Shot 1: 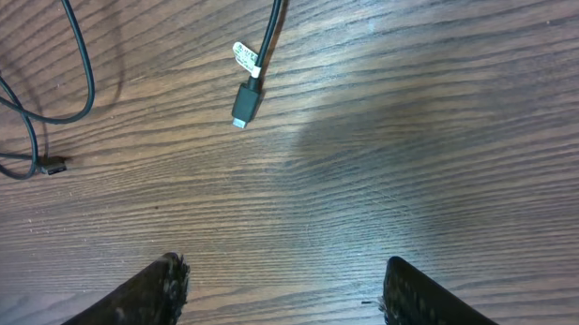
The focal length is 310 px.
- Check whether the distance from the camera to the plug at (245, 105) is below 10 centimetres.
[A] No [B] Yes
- A
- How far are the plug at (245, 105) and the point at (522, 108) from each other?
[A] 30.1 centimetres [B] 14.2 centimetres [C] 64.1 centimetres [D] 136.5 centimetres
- B
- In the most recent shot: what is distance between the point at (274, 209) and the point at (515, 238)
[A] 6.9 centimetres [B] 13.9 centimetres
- B
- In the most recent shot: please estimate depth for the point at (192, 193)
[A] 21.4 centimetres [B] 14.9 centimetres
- A
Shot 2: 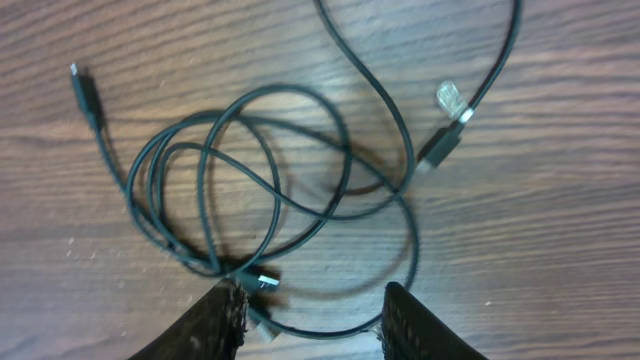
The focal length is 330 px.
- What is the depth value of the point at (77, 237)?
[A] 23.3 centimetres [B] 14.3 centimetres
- A
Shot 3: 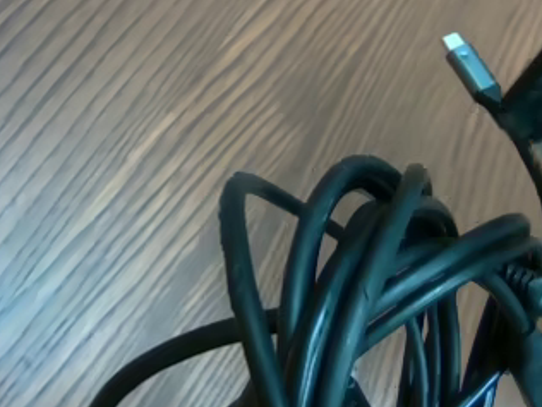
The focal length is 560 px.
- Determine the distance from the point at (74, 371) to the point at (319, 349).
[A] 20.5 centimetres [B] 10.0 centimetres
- A
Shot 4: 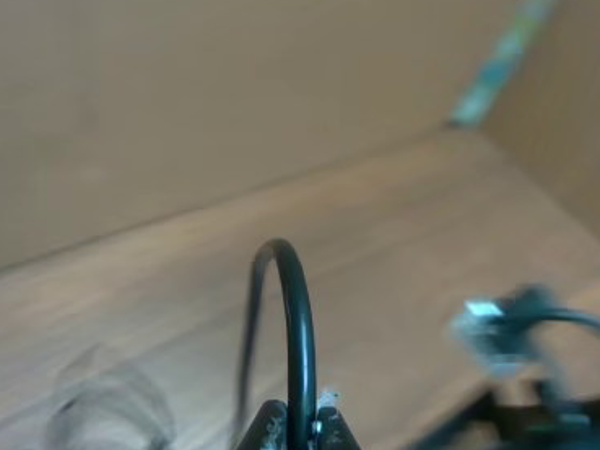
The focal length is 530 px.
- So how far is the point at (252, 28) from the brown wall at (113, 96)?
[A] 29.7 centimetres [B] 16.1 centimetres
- B
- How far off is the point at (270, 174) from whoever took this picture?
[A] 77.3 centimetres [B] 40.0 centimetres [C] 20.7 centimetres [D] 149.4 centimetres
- A
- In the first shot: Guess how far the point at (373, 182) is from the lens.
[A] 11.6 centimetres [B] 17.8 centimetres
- B
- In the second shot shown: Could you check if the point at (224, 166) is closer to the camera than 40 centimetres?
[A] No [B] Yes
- B
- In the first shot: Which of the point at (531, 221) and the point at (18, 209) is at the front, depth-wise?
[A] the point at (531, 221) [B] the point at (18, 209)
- A
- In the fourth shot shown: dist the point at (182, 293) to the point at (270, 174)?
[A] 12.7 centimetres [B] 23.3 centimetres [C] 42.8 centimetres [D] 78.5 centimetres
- B
